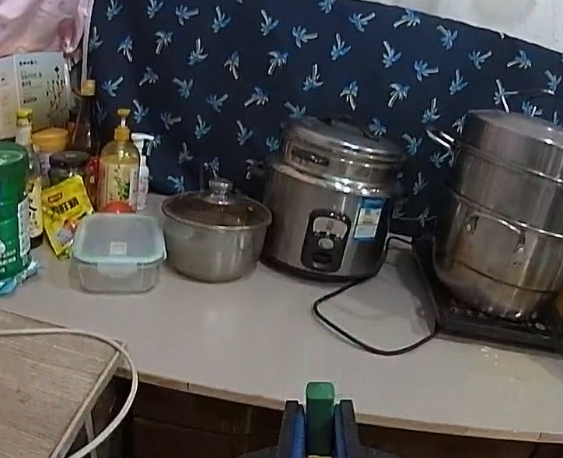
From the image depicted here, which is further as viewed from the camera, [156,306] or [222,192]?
[222,192]

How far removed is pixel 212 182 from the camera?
0.801 metres

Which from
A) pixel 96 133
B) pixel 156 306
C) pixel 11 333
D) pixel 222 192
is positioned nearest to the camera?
pixel 11 333

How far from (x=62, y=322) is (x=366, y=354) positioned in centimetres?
43.7

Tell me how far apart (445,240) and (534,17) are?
67.4cm

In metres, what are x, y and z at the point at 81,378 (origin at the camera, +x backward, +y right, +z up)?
(-0.477, -0.224, -0.158)

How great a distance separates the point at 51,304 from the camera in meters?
0.643

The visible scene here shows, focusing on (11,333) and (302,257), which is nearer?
(11,333)

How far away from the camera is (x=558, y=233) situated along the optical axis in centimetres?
66.0

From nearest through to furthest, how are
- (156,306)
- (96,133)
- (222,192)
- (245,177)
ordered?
(156,306) → (222,192) → (96,133) → (245,177)

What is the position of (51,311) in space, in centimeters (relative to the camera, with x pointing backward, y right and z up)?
(-63.0, -33.5, -10.9)

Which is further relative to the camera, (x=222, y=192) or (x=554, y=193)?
(x=222, y=192)

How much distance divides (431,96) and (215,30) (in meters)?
0.487

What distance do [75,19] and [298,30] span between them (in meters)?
0.507

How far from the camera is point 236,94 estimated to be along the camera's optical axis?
3.392 ft

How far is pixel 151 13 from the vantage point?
97.7 centimetres

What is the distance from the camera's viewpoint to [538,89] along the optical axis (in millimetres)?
928

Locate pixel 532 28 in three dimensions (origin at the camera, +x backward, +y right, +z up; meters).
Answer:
(-0.990, 0.599, 0.515)

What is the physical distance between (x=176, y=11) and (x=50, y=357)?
30.85 inches

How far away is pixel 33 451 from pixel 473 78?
1.012 m

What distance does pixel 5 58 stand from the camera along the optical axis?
78.4cm

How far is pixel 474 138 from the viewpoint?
0.721 metres

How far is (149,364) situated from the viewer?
0.565 meters
